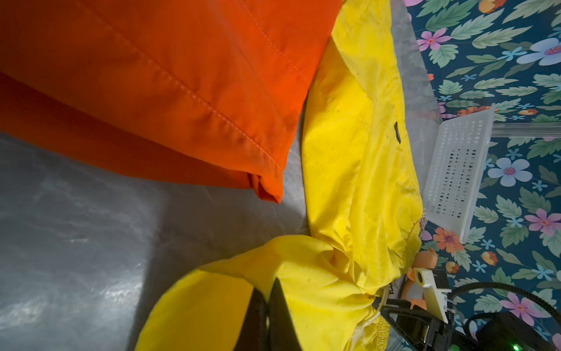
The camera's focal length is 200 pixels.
the white basket long side: 30cm
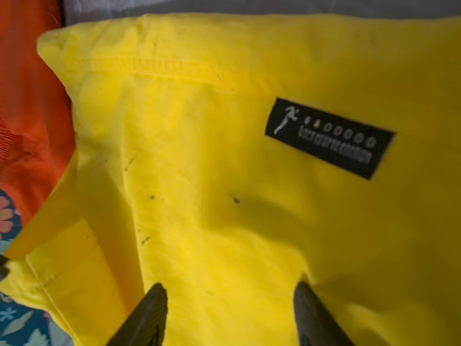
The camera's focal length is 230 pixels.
the black woven label long side: 4cm
